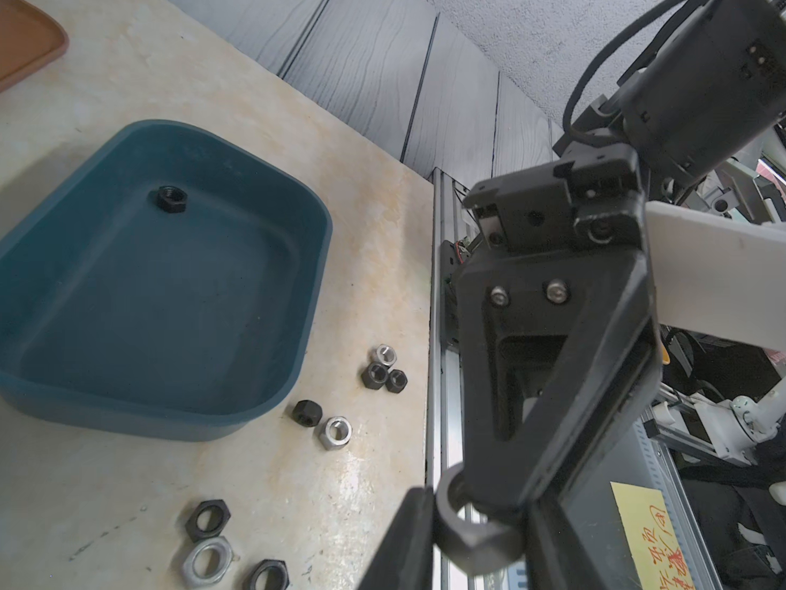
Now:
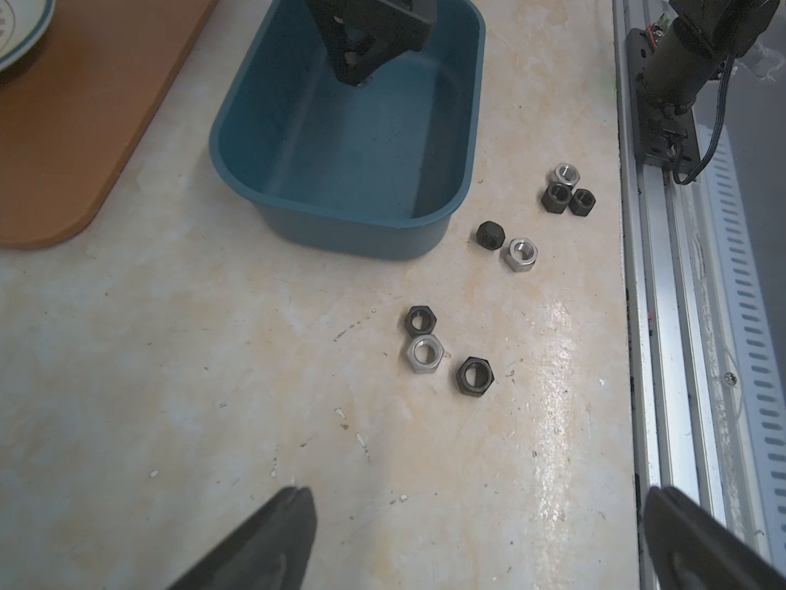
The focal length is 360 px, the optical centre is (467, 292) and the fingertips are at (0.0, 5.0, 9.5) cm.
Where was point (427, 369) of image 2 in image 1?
[206, 584]
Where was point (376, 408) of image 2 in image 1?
out of view
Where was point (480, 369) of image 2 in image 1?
[273, 572]
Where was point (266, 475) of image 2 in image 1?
out of view
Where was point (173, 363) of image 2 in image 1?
out of view
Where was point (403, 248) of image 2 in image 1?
[204, 431]
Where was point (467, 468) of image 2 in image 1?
out of view
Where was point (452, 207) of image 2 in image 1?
[271, 404]
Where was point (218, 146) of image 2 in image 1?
out of view
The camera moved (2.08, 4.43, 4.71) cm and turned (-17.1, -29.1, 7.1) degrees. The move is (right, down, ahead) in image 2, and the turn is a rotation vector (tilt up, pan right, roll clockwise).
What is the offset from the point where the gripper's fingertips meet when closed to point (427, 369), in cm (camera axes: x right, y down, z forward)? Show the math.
In image 1: (206, 584)
Lens distortion: small, but non-square pixels can throw off triangulation
Depth by eye ~ 24.5 cm
Right of the camera ~ -2.8 cm
Down from the camera ~ 4.9 cm
From the fingertips = (right, down, depth) - fingertips = (-2.8, 4.9, 24.5) - (0.0, 5.0, 9.5) = (-2.8, -0.1, 15.0) cm
Between the fingers? no
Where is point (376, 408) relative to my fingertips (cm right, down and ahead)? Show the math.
In image 1: out of view, so can't triangulate
Depth by eye ~ 23.6 cm
Right of the camera ~ -6.0 cm
Down from the camera ~ 7.1 cm
From the fingertips = (right, down, depth) - fingertips = (-6.0, 7.1, 23.6) - (0.0, 5.0, 9.5) = (-6.0, 2.1, 14.1) cm
Between the fingers? no
